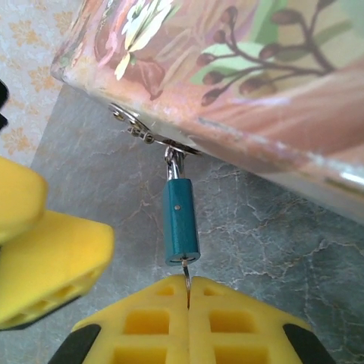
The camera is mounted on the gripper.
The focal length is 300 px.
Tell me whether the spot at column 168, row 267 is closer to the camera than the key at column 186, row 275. no
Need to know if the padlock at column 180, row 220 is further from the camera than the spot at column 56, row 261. no
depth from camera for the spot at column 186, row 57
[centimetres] 7.4 cm
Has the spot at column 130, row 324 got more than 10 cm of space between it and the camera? no
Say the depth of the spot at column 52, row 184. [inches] 16.5 in
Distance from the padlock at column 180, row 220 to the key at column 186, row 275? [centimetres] 1.7 cm
